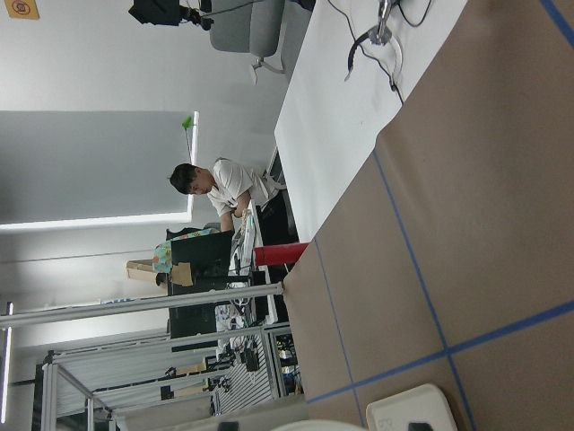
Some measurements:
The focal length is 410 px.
Input: what is distance of the surface at (x=480, y=209) to the camera
Report lengths in m.
Output: Approx. 0.576 metres
Input: From the camera, how far is the surface at (x=439, y=74)? Report lengths in m.
Output: Approx. 0.635 metres
Input: Given the surface at (x=539, y=233) and the surface at (x=497, y=417), return the one farther from the camera.
Output: The surface at (x=497, y=417)
Input: Depth of the surface at (x=329, y=308) from the viewer? Report lengths in m.
Output: Approx. 1.105 metres
Input: Between the surface at (x=447, y=133) and the surface at (x=507, y=82), what's closest to the camera?
Output: The surface at (x=507, y=82)
